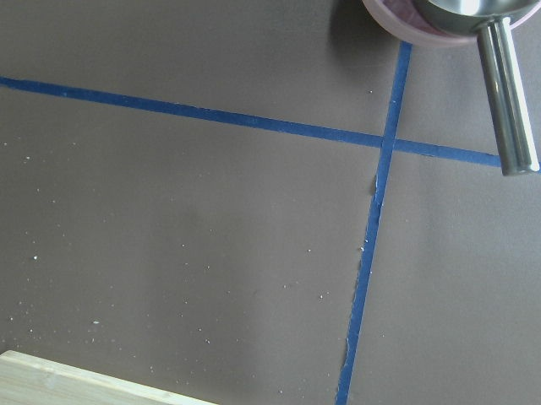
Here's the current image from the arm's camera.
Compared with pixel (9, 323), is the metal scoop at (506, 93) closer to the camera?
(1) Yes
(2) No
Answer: 1
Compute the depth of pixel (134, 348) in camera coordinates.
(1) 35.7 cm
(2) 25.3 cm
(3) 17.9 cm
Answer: 1
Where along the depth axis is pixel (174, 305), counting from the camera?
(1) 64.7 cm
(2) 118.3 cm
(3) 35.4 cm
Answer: 3
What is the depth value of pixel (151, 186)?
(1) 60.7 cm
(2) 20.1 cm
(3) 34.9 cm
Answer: 3
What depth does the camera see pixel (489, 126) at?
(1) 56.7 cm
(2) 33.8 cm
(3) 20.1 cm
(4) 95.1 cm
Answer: 2
